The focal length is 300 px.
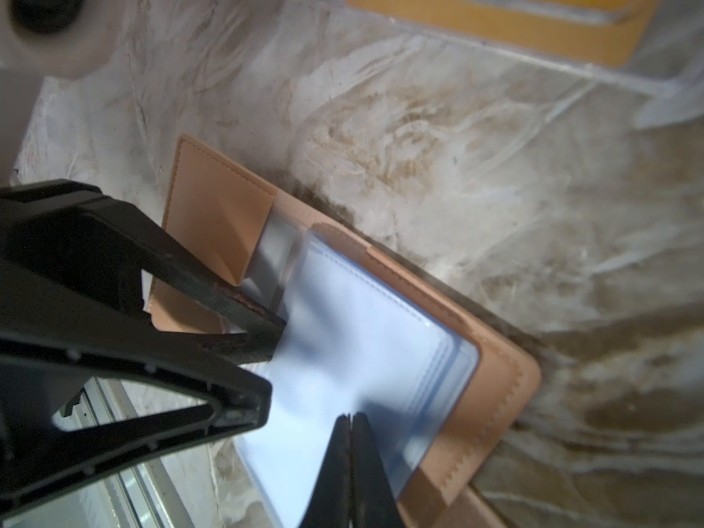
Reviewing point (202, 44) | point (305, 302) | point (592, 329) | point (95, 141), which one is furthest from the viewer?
point (95, 141)

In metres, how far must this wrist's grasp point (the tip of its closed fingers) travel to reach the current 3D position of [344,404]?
0.008

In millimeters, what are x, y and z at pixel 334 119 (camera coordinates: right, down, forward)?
(-7, -51, 110)

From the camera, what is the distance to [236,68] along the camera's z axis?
14.1 cm

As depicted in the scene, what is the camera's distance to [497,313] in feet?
0.27

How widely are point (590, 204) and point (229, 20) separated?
0.17 m

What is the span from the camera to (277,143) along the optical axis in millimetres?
127

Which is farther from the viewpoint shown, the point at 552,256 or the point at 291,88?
the point at 291,88

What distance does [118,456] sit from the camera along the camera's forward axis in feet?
0.27

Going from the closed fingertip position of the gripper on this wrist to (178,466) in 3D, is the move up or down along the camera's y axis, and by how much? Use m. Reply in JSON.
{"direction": "down", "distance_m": 0.065}

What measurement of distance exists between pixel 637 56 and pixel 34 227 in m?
0.16

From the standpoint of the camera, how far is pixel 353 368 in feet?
0.32

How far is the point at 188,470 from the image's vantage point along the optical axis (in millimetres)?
173

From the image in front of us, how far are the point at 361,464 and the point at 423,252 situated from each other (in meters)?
0.06

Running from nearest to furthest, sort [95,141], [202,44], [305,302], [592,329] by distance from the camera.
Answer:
1. [592,329]
2. [305,302]
3. [202,44]
4. [95,141]

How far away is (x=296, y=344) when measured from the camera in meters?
0.11

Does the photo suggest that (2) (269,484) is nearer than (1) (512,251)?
No

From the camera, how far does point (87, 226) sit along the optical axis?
0.322ft

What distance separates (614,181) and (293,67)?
115 mm

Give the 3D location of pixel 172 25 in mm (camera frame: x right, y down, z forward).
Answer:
(-106, -131, 173)

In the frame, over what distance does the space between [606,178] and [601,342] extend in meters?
0.04

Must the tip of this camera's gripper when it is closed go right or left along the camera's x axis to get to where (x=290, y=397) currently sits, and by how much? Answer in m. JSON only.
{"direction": "left", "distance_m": 0.022}

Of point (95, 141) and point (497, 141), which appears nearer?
point (497, 141)

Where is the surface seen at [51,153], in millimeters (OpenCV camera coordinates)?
(-328, -113, 323)

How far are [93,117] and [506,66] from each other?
316mm

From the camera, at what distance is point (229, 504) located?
0.496ft

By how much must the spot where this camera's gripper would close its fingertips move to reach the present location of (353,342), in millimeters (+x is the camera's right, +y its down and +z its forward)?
(1, -26, 3)
